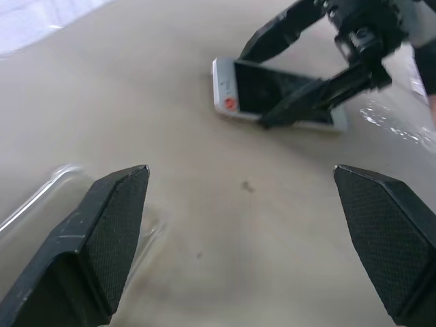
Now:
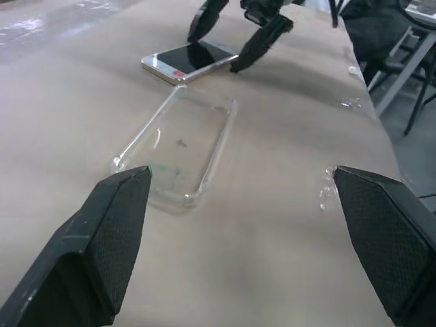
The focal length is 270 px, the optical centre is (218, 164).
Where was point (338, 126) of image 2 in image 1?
[409, 170]
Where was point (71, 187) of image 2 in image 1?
hidden
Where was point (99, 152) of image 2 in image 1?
[157, 203]
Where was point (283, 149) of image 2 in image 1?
hidden
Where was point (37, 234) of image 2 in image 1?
out of view
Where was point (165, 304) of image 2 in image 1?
out of view
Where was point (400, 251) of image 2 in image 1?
on the gripper
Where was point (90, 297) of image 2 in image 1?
on the gripper
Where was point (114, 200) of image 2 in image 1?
on the gripper
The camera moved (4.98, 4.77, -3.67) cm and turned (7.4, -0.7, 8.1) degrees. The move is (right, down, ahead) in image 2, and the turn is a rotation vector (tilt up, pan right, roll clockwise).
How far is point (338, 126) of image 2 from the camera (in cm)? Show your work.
In image 1: (409, 170)
Lens distortion: small
Without the rotation = (409, 170) rotated by (-7.4, 0.7, -8.1) degrees = (416, 178)
Parallax in x = 416 - 338 = 78 px
Pixels from centre = 416 - 218 = 198 px
Depth = (focal length × move right - pixels from centre × move ahead) / parallax = (270 × 4.98 - 198 × (-3.67)) / 78 = (1344.6 - (-726.66)) / 78 = 2071.26 / 78 = 26.6 cm
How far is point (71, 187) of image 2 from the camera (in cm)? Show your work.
In image 1: hidden, so can't triangulate
Depth by eye ≈ 14.3 cm
